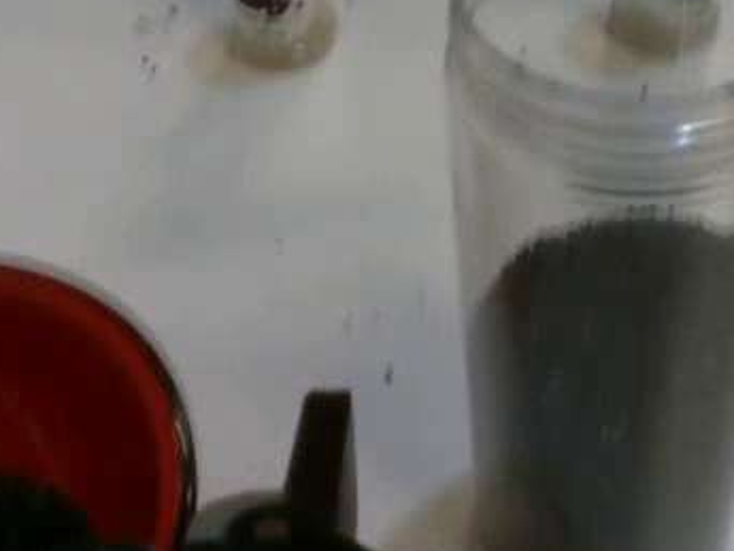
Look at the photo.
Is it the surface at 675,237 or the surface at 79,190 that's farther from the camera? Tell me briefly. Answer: The surface at 79,190 is the farther one.
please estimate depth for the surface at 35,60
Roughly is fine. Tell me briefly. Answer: Close to 0.48 m.
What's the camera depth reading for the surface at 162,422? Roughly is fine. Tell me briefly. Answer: 0.31 m.
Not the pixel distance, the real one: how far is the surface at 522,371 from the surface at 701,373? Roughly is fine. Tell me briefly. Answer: roughly 0.03 m
